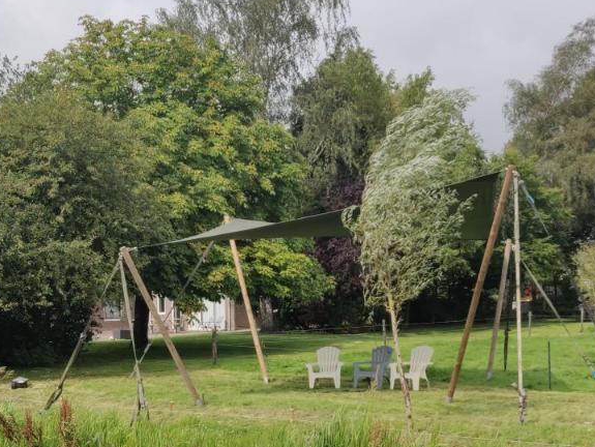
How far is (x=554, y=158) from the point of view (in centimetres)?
3959

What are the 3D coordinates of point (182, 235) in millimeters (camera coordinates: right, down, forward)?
(-2912, 319, 22943)

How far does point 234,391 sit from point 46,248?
4.98m

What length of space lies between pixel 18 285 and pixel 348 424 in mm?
10917

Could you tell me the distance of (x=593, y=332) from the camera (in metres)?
25.7

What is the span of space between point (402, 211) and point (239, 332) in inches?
1059

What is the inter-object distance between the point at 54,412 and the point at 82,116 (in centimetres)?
929

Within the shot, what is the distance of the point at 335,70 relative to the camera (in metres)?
31.3

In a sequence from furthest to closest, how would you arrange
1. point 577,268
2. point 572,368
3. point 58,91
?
point 577,268 > point 58,91 > point 572,368

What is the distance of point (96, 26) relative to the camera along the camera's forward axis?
2525 centimetres

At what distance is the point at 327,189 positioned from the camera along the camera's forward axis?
105 ft

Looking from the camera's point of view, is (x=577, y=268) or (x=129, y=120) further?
(x=577, y=268)

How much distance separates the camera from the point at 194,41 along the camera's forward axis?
26168mm

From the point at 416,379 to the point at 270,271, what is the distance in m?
10.8

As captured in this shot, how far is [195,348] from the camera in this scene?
84.4 ft

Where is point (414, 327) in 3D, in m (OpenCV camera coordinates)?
(4.55, 4.05, 34.71)

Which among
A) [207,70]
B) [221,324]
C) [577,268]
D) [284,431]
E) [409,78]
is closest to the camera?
[284,431]

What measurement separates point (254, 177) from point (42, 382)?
10141 millimetres

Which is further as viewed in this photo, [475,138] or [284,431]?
[475,138]

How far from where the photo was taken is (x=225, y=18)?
30.0 m

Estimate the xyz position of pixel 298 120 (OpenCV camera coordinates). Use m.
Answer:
(0.04, -3.58, 32.15)

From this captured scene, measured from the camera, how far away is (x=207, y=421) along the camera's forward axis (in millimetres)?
10615

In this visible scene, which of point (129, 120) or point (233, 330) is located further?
point (233, 330)
